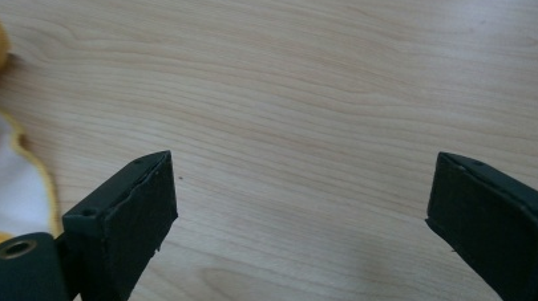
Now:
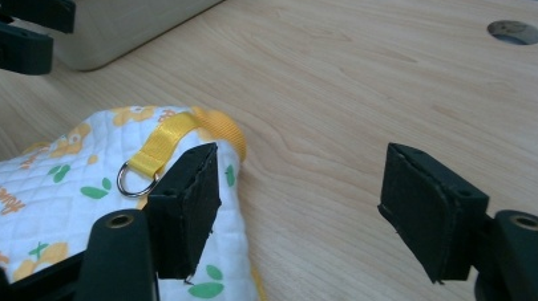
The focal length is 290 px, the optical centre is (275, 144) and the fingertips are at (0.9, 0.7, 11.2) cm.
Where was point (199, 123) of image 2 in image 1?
out of view
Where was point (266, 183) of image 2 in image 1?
[48, 67]
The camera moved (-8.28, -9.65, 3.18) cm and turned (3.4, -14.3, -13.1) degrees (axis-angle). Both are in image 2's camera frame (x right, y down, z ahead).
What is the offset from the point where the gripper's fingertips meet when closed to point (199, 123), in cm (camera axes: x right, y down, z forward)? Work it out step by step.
Match in image 1: out of view, so can't triangulate
Depth ≈ 17.0 cm
Right of the camera = (x − centre x) × depth ÷ focal length = (199 − 275) × 17.0 ÷ 290 = -4.5 cm
Down from the camera = (y − centre y) × depth ÷ focal length = (123 − 144) × 17.0 ÷ 290 = -1.2 cm
From the fingertips = (right, down, depth) − fingertips = (-4.5, -1.2, 17.0) − (0.9, 0.7, 11.2) = (-5.4, -1.9, 5.8) cm
Between the fingers? no
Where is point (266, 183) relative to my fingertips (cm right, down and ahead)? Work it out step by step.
Match in image 1: (48, 67)
Lens distortion: small
With the camera's turn undone = (48, 67) rotated by (-3.4, 14.3, 13.1) degrees = (166, 60)
Disparity in y = 60 − 183 = -123 px
Pixels from centre = 60 − 144 = -84 px
Depth = (focal length × move down − pixels from centre × move ahead) ÷ disparity = (290 × (-9.65) − (-84) × 3.18) ÷ (-123) = (-2798.5 − (-267.12)) ÷ (-123) = -2531.38 ÷ (-123) = 20.6 cm
Right of the camera = (x − centre x) × depth ÷ focal length = (266 − 275) × 20.6 ÷ 290 = -0.6 cm
Down from the camera = (y − centre y) × depth ÷ focal length = (183 − 144) × 20.6 ÷ 290 = 2.8 cm
From the fingertips = (right, down, depth) − fingertips = (-0.6, 2.8, 20.6) − (0.9, 0.7, 11.2) = (-1.5, 2.1, 9.4) cm
Between the fingers? no
